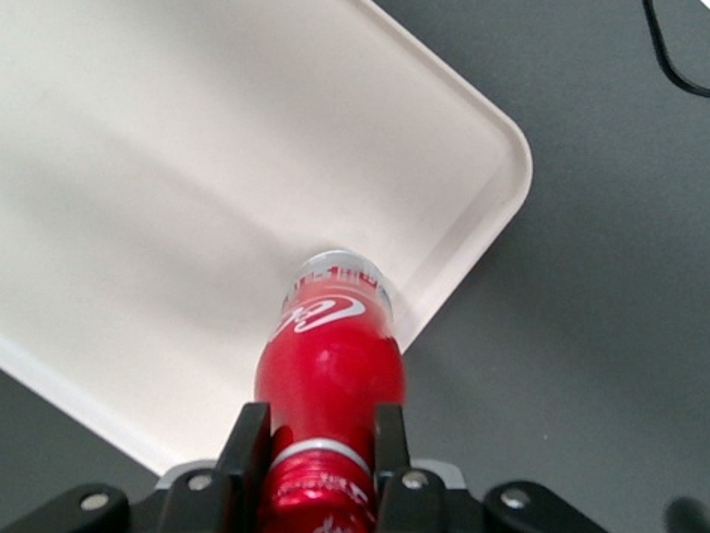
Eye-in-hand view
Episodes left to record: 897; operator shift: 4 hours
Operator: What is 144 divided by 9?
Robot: 144 divided by 9 is 16.
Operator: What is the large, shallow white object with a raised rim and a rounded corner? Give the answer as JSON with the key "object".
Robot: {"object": "tray"}
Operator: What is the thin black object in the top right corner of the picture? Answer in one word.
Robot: Cable
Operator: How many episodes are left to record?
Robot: There are 897 episodes left to record.
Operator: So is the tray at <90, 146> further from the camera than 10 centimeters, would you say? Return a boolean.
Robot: true
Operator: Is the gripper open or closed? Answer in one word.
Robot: Open
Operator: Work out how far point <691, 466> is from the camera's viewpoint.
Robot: about 34.4 centimeters
